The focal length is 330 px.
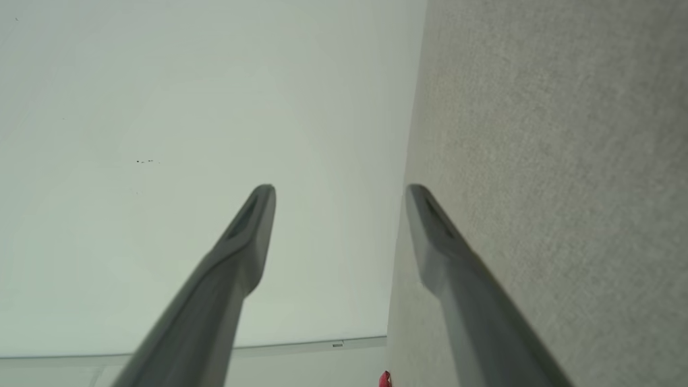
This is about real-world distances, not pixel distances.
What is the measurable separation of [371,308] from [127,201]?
0.75 m

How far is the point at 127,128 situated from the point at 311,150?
0.37 m

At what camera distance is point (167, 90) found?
0.59 meters

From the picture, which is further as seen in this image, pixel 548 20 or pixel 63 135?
pixel 63 135

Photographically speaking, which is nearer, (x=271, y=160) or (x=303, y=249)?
(x=271, y=160)

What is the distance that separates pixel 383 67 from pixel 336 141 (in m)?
0.17

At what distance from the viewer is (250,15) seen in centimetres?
52.7

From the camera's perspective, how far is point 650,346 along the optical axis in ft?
0.43

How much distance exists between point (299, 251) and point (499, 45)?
748 millimetres

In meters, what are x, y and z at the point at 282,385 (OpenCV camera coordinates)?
(-0.193, 0.608, 1.052)

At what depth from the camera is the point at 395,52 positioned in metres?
0.58

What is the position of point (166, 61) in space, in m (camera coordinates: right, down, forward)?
(-0.315, -0.235, 0.560)

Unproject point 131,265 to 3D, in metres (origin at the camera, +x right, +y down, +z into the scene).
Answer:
(-0.568, 0.194, 0.863)

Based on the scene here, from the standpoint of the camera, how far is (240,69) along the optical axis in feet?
1.90

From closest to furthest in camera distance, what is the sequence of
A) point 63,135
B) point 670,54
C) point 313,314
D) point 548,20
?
point 670,54 < point 548,20 < point 63,135 < point 313,314

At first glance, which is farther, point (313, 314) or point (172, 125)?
point (313, 314)

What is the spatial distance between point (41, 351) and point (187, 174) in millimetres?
938

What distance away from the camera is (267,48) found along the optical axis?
1.840ft

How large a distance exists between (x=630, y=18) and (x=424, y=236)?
0.12 meters

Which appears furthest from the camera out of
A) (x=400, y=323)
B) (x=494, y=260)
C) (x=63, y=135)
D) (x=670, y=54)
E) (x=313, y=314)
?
(x=313, y=314)

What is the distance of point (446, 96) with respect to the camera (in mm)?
291

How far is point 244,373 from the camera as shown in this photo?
1084 mm

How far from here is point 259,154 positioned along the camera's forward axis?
69.0 centimetres
